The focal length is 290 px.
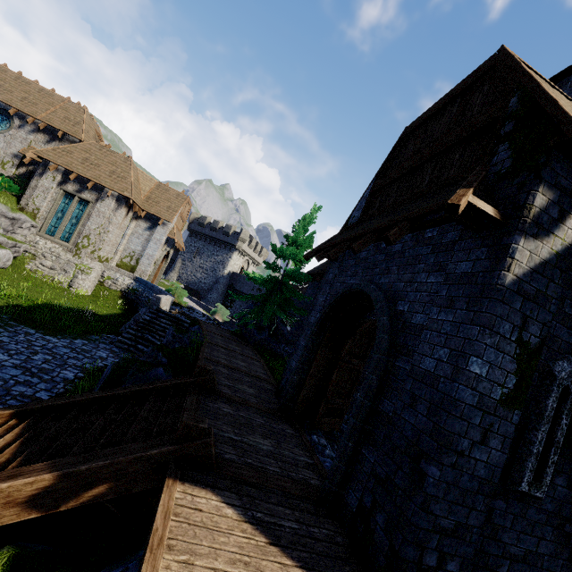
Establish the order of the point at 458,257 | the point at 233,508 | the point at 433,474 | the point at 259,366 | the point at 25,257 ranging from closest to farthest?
the point at 433,474, the point at 233,508, the point at 458,257, the point at 259,366, the point at 25,257

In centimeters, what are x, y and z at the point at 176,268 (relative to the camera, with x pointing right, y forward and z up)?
(-1832, 4784, 292)

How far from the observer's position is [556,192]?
3.68m

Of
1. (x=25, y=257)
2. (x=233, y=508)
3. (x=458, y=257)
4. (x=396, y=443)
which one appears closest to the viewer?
(x=233, y=508)

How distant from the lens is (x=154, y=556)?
2.64m

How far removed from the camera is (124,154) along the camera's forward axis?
23469 mm

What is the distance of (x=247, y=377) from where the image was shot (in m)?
9.89

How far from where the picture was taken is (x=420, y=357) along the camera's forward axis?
4.18 metres

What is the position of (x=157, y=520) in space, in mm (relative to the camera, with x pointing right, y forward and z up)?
(-1353, 3018, -2475)

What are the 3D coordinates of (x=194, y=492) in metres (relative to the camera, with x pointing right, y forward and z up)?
(-1.18, 3.67, -2.65)

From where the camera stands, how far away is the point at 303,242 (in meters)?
17.2

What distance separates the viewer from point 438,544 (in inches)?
130

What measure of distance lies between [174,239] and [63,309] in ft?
38.7

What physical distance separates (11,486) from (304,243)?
15352 millimetres

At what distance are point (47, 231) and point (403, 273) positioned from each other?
82.2 ft

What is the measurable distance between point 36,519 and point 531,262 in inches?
299

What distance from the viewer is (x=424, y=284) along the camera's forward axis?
15.9ft

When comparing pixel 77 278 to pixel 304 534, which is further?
pixel 77 278

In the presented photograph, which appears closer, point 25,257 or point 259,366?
point 259,366

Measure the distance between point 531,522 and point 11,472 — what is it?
23.3 ft

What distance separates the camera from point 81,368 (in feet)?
33.0

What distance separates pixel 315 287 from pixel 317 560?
674 inches
